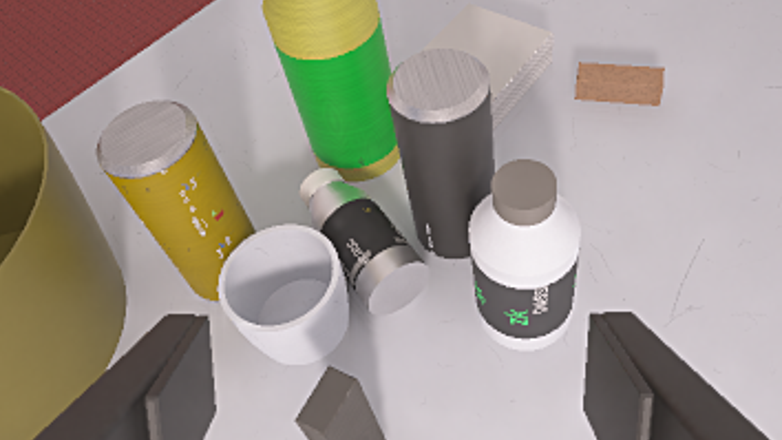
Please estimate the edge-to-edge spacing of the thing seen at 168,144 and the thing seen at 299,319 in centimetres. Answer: 0.7cm
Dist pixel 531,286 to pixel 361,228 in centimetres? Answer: 11.6cm
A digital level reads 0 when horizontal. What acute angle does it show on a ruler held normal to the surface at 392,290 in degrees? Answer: 0 degrees
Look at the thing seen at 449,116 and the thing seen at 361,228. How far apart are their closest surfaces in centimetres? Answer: 1.1cm
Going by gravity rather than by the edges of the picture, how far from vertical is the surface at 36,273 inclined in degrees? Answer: 6 degrees
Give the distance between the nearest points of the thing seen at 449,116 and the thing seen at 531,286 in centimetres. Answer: 1.7cm
